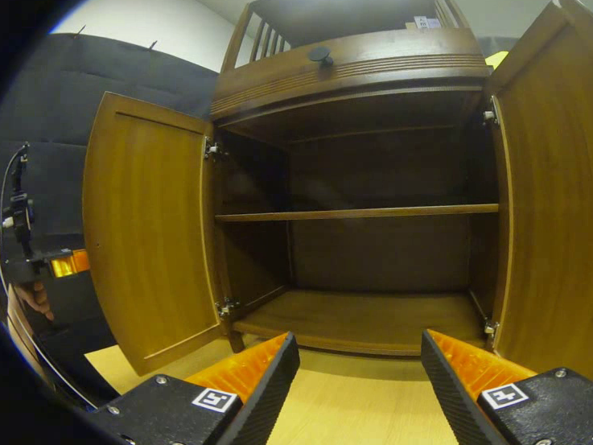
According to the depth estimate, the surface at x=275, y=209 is 30 in from the camera.
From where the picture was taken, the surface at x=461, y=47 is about 11 in away.
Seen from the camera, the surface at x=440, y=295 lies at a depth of 24 in.
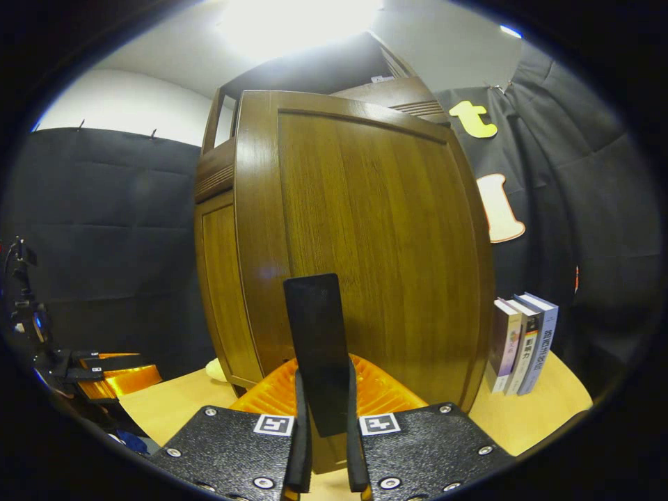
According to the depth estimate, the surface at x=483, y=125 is 24 in from the camera.
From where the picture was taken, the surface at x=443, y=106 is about 28 in away.
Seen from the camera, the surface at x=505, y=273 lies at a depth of 23 in.
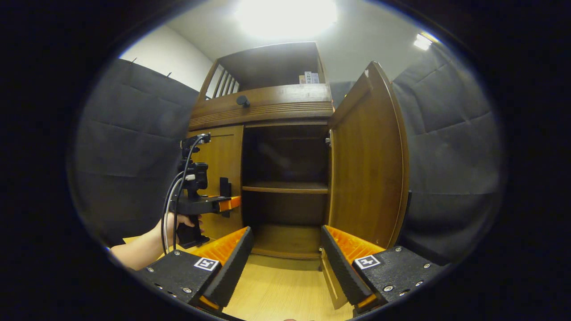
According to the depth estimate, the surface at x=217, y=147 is 18 in from the camera.
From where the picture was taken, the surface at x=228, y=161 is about 17 in away.
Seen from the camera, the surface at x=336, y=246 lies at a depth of 4 in.
